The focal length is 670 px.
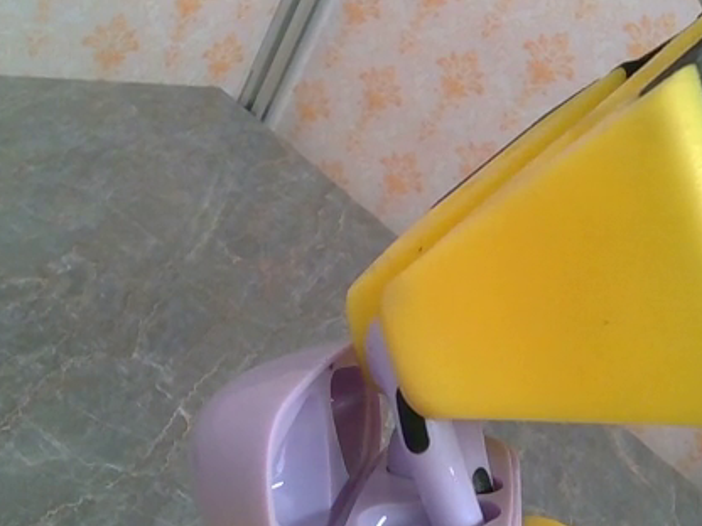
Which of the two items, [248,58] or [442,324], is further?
[248,58]

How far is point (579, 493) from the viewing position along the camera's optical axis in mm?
483

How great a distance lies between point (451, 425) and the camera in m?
0.078

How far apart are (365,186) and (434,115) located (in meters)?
0.117

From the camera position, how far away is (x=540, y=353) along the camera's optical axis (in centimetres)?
6.4

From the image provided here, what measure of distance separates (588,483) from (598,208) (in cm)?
50.4

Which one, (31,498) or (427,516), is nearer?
(427,516)

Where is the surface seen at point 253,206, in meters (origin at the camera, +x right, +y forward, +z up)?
(-0.084, 0.599, 0.049)

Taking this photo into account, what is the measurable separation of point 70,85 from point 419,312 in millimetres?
620

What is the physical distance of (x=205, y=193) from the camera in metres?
0.578

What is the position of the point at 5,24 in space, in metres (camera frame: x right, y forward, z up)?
(-0.265, 0.553, 0.184)

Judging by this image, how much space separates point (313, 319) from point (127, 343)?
148 millimetres

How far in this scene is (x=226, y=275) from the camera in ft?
1.629

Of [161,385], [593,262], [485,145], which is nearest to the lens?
[593,262]

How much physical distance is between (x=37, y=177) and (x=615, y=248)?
49.1 cm

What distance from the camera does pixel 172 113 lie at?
2.187ft

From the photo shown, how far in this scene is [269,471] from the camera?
0.061 metres

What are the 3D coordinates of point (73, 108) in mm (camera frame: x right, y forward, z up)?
(-229, 584, 127)

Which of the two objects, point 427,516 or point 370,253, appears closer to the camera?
point 427,516

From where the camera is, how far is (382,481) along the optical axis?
0.080m

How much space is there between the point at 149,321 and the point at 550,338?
385 millimetres

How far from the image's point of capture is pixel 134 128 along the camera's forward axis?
0.607 m

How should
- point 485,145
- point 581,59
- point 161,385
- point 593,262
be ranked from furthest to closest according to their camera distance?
point 485,145 → point 581,59 → point 161,385 → point 593,262
